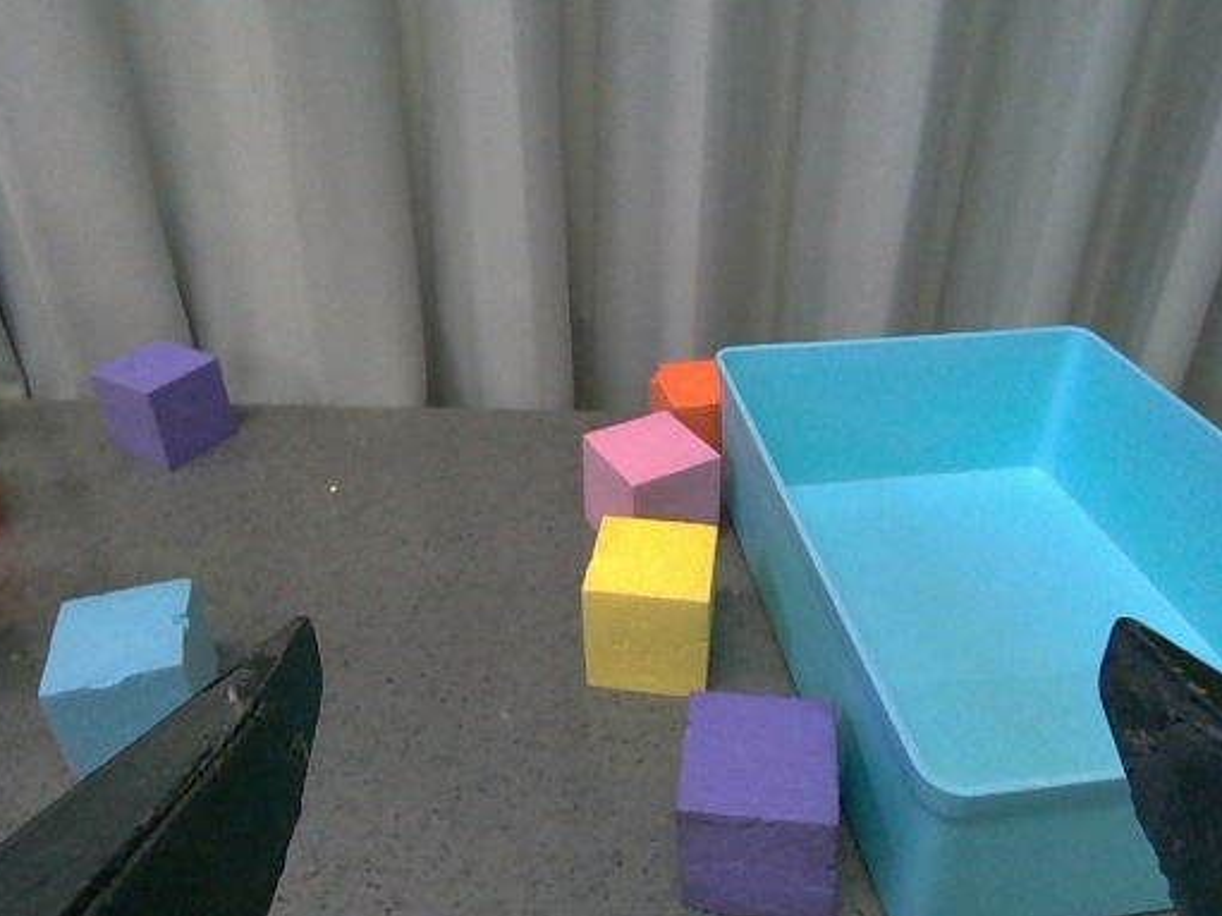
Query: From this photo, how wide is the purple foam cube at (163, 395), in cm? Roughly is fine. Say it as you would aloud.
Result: eight centimetres
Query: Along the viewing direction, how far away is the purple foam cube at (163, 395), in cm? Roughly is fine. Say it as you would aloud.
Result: sixty-two centimetres
